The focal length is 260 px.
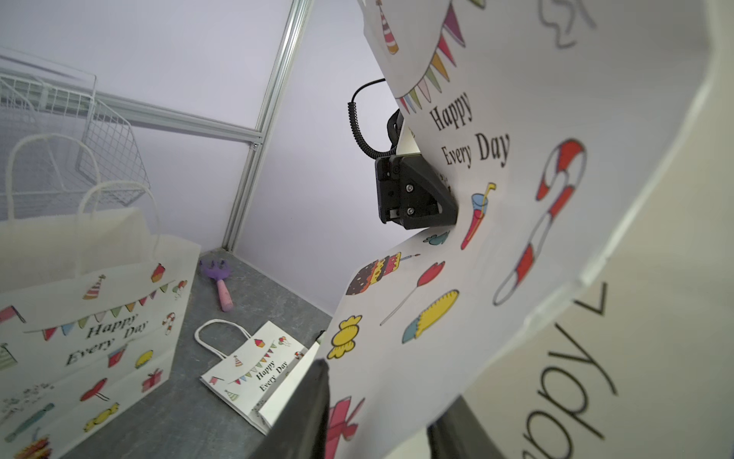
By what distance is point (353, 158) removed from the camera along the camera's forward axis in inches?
31.03

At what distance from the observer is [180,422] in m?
0.431

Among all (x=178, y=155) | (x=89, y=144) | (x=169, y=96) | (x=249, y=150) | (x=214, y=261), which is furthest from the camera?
(x=249, y=150)

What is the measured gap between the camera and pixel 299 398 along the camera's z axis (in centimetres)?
7.3

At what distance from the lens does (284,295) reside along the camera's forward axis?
0.826 meters

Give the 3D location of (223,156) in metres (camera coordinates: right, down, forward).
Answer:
(-0.431, -0.192, 0.756)

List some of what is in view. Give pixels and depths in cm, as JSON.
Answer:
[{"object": "purple rake", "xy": [220, 284], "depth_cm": 71.4}]

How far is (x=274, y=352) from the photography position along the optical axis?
24.57 inches

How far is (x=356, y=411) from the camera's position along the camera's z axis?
0.087 metres

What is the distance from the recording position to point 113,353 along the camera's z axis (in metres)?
0.348

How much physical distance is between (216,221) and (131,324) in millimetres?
541

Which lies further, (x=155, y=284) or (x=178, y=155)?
(x=178, y=155)

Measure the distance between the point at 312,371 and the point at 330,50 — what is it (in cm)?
87.0

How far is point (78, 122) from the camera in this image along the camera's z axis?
0.426 metres

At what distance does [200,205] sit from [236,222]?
158mm

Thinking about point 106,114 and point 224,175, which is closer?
point 106,114

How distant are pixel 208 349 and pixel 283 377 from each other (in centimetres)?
17.3

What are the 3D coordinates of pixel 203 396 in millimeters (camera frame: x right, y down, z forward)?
(-312, 297, 479)
